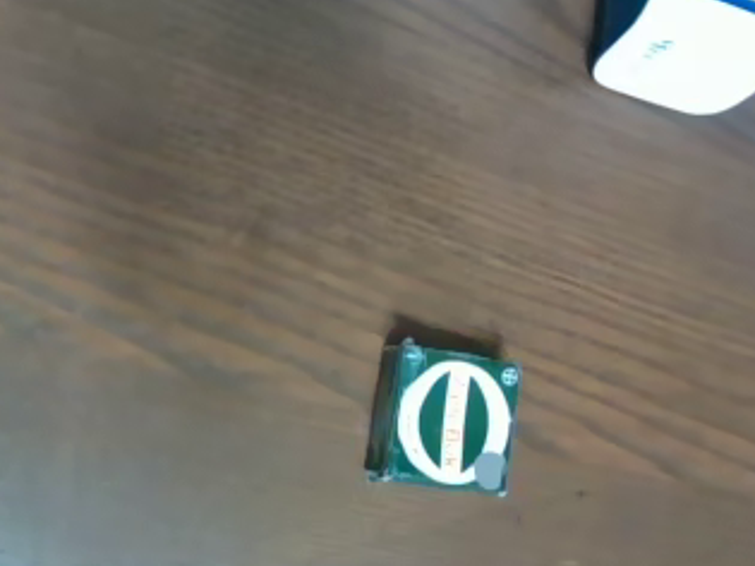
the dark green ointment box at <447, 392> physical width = 2.6 inches
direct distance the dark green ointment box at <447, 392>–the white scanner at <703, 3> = 8.6 inches
